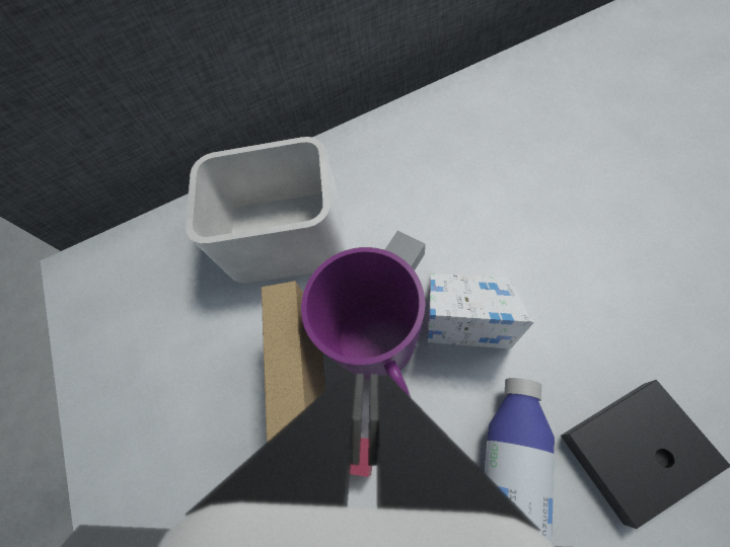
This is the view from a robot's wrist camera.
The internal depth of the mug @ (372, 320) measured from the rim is 11.0 centimeters.
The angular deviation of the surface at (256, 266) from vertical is 0 deg.
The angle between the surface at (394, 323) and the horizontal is 0 deg.
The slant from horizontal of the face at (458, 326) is 90 deg.
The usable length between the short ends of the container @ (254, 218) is 12.5 centimeters.
